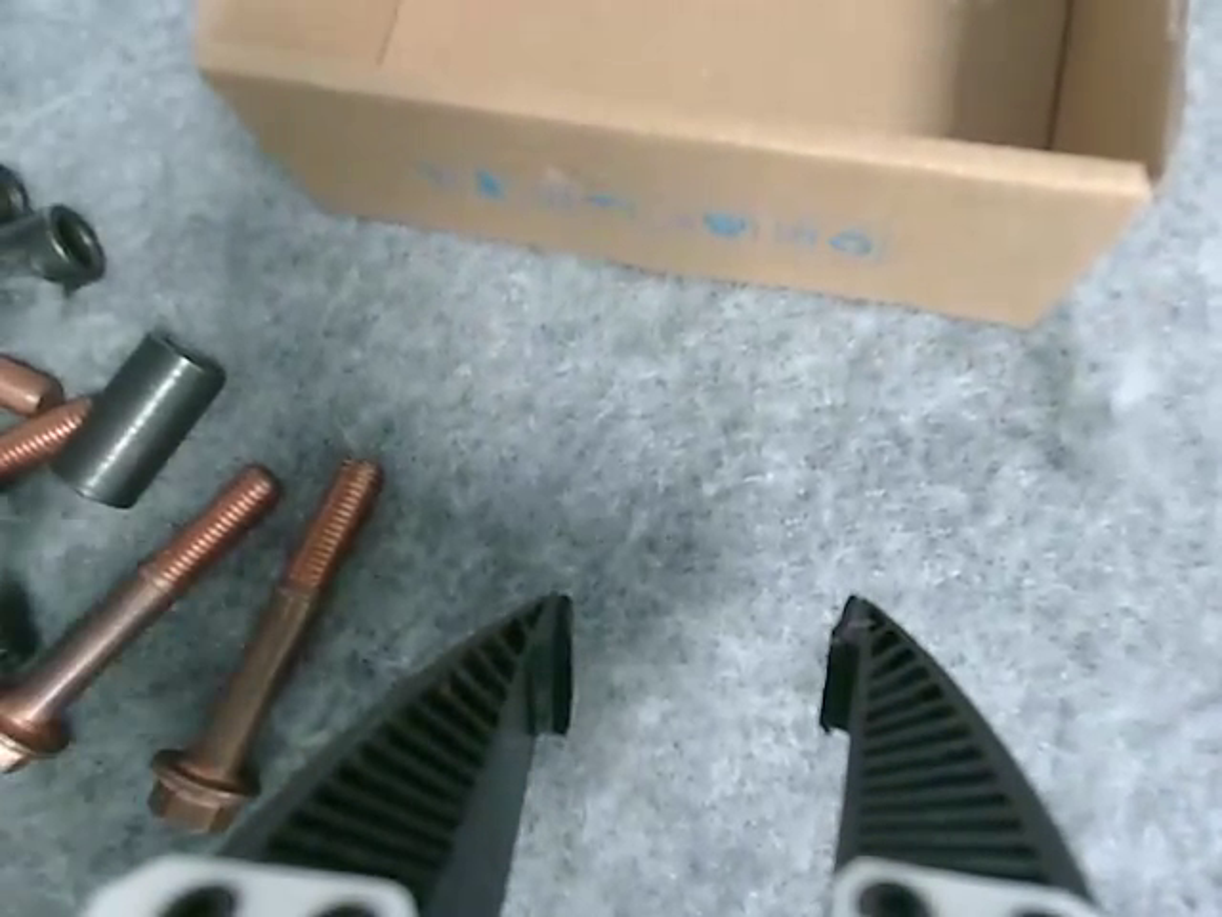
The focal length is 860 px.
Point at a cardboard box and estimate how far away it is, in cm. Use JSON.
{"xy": [671, 191], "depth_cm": 14.7}
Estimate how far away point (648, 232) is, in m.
0.16
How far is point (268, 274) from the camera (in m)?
0.19
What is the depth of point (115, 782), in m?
0.17
